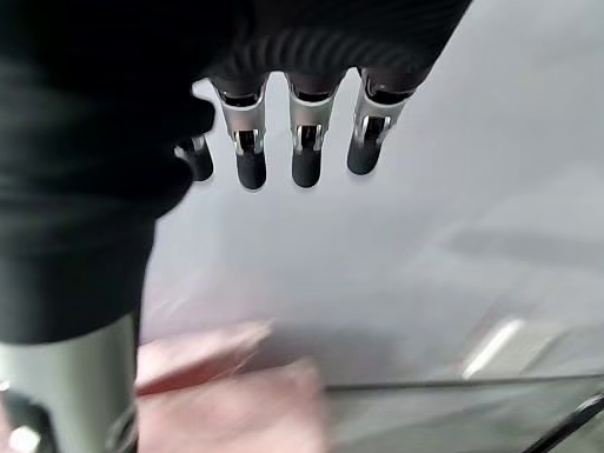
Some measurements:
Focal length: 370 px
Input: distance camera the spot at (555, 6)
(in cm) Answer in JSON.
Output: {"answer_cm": 23.6}
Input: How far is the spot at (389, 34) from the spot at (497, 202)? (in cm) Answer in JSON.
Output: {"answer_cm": 27.1}
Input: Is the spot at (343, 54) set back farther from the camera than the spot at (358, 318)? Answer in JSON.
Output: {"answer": false}
